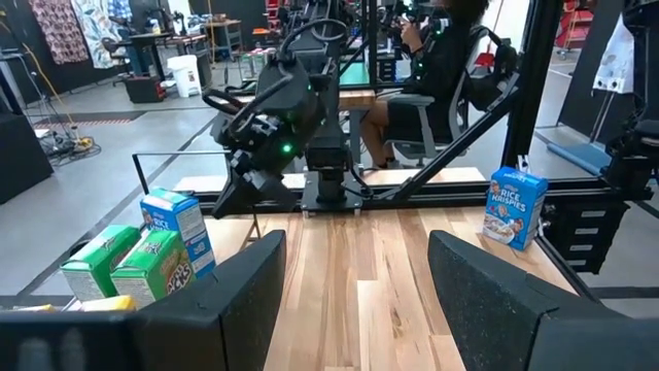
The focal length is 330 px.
### If the frame stays fixed, which way must the picture move to put the blue box located at column 170, row 209 in the centre, left or right?
Right.

### If only the right half of the picture were kept, would the green box located at column 154, row 272 be cropped out?
Yes.

### If a spotlight crossed the photo starting at the right edge, would it light the green box located at column 154, row 272 after or before lighting the centre?
After.

